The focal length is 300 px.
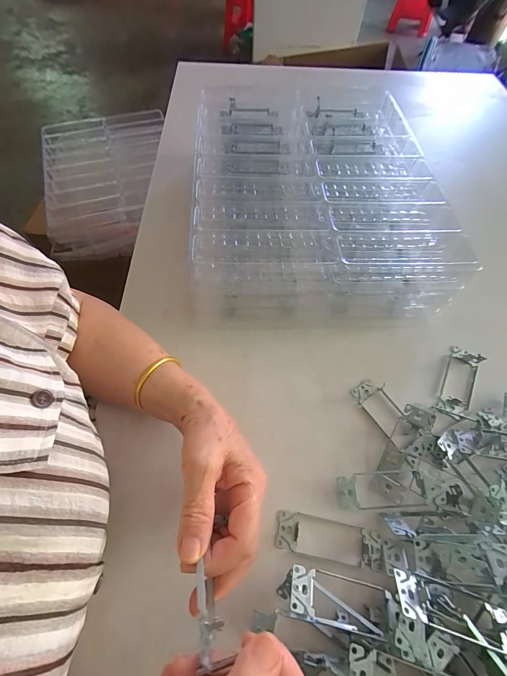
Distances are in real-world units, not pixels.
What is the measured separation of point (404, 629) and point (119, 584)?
252 mm

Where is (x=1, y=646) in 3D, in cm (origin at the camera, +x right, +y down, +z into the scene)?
(-13.0, 15.9, 15.3)

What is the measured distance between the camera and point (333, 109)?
1.758ft

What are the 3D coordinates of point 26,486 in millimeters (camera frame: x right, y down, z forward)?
(-135, 88, 177)

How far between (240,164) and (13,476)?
0.469 m

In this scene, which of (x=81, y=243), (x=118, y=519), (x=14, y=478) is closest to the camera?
(x=14, y=478)

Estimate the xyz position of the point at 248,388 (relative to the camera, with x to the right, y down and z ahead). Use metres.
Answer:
(-0.007, 0.066, 0.389)

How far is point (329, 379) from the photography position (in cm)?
39.2

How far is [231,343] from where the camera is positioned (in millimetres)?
417

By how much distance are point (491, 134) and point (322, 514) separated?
2.828 feet

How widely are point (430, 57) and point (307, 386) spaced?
7.753 ft

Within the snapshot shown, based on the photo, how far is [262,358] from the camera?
408mm

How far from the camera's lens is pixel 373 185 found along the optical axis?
0.439 meters

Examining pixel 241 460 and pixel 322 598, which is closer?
pixel 241 460

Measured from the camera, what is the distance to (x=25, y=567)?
16.9 cm

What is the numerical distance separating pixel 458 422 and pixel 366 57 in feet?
5.173

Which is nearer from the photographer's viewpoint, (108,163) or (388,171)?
(388,171)

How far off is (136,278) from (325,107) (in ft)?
1.502

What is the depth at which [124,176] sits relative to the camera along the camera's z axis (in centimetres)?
75.4

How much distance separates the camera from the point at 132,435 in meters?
0.351

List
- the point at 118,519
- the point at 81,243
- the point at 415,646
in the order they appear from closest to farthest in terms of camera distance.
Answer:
the point at 415,646, the point at 118,519, the point at 81,243

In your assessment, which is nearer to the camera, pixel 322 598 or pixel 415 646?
pixel 415 646

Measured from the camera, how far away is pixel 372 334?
1.399 ft
